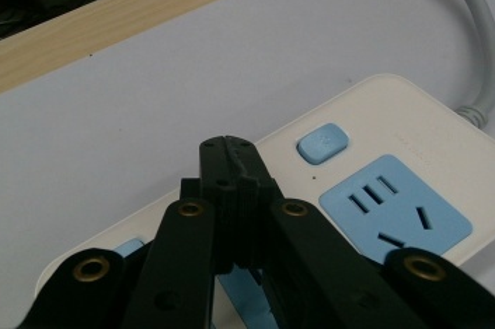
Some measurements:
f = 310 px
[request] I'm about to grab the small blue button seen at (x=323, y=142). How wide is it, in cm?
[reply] Approximately 1.2cm.
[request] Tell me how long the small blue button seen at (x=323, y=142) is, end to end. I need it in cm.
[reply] 1.8cm or so.
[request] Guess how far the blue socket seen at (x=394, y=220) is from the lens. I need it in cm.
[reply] Around 9.8cm.
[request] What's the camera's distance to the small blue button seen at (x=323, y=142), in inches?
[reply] Depth: 4.5in.
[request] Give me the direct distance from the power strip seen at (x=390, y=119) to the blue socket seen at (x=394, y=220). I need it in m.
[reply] Around 0.041m.
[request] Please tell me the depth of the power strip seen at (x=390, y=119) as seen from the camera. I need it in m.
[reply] Roughly 0.117m.
